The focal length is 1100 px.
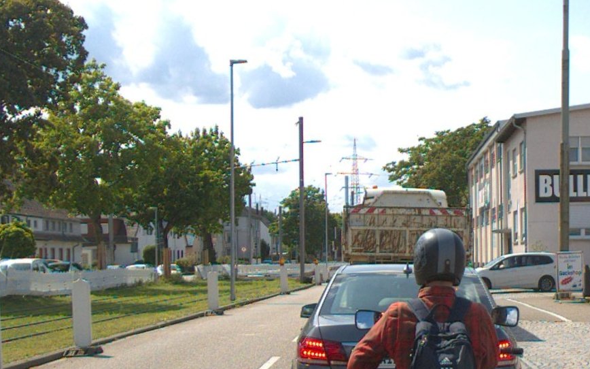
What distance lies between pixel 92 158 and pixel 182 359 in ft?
132

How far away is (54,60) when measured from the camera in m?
43.2

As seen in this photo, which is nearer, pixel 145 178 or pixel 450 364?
pixel 450 364

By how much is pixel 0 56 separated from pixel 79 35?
3010 millimetres

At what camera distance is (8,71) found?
4029 centimetres

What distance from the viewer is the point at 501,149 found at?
58909mm

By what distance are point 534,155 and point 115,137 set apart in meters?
21.6

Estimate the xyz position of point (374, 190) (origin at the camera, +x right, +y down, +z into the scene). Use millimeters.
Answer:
(2021, 136, 28087)

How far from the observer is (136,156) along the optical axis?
5966 cm

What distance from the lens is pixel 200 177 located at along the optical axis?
74.9 m

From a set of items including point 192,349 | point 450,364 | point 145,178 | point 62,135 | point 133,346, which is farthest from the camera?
point 145,178

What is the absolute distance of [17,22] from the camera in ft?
135

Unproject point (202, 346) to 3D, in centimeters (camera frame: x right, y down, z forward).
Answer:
(-162, 270, 1942)

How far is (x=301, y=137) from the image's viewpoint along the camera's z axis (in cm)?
7063

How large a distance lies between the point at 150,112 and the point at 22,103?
67.0ft

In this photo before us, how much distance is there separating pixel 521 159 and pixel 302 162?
21162 millimetres

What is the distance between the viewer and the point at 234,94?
42544 mm

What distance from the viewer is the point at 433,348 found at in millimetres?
4546

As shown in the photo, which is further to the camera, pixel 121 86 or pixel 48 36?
pixel 121 86

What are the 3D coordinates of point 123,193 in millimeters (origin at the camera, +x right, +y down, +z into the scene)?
(-9782, 517, 64917)

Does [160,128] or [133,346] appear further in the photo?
[160,128]

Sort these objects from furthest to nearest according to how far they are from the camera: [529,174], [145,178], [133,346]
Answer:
[145,178], [529,174], [133,346]

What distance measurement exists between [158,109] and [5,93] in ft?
74.0
